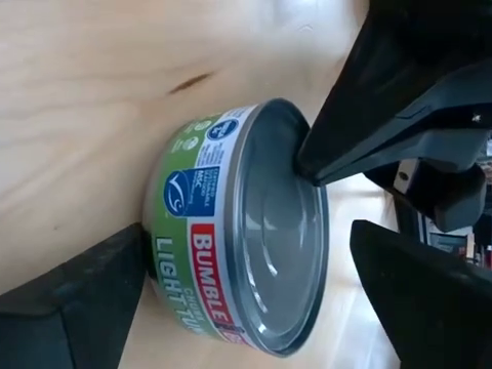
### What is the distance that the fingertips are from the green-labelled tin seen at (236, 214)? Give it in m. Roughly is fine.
0.02 meters.

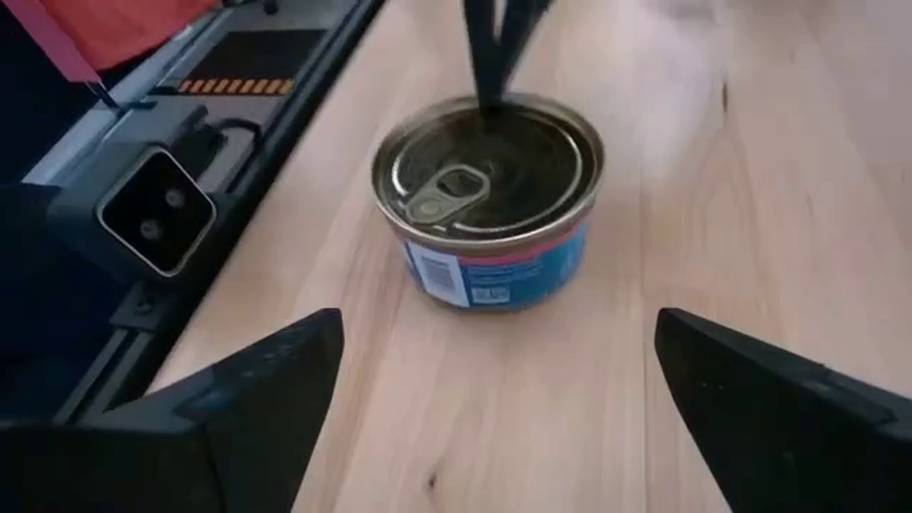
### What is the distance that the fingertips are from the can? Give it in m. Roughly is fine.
0.07 meters.

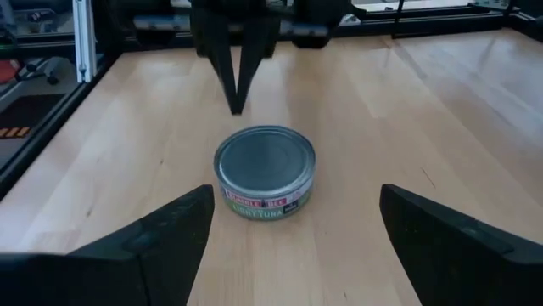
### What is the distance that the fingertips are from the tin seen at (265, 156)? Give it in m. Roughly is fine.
0.13 meters.

